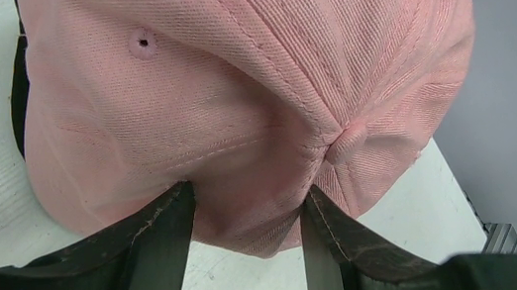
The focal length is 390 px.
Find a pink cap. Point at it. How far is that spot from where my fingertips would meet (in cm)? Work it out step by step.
Where the fingertips would meet: at (244, 192), depth ≈ 14.9 cm
Pink cap: at (257, 54), depth ≈ 9.7 cm
Forward = object depth − fingertip depth = 9.7 − 14.9 = -5.2 cm
Right of the fingertips ≈ 0.5 cm
Down from the fingertips ≈ -4.0 cm
Straight-line distance = √(forward² + right² + down²) = √((-5.2)² + 0.5² + (-4.0)²) = 6.6 cm
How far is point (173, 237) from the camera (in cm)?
12.0
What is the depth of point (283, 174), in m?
0.127
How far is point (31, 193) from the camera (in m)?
0.257
